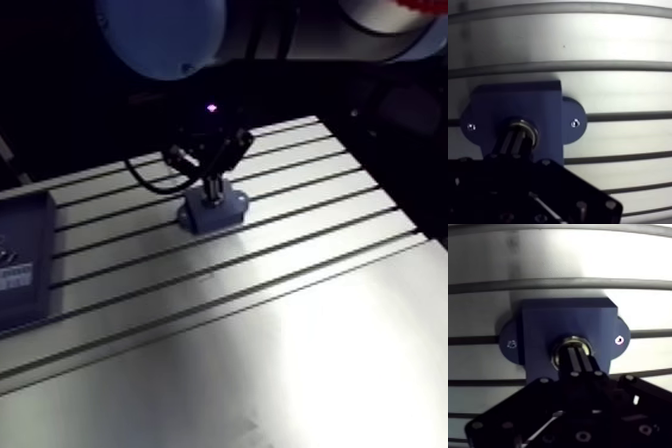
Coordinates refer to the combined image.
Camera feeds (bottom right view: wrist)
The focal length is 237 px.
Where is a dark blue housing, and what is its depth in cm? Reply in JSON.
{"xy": [542, 324], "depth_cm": 17.9}
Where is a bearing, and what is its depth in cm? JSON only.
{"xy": [561, 344], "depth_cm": 17.9}
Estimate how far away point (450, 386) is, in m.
0.238
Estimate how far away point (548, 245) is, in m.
0.175
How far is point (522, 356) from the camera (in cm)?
19.8
